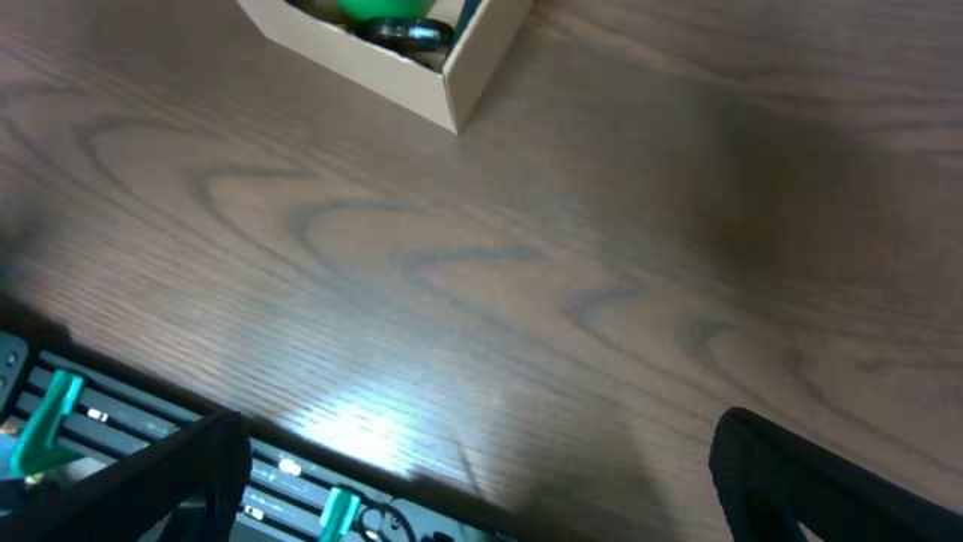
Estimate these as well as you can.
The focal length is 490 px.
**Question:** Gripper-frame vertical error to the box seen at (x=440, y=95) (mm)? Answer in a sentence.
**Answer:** The up/down offset of the box seen at (x=440, y=95) from the tool axis, in the gripper frame, is 40 mm up.

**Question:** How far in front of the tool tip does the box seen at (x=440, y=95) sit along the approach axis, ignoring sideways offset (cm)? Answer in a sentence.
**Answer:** Only counting the approach direction, the box seen at (x=440, y=95) is forward of the fingertip plane by 28.9 cm.

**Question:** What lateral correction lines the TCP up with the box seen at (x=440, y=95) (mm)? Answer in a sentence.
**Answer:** The lateral offset of the box seen at (x=440, y=95) from the gripper fingertips is 28 mm left.

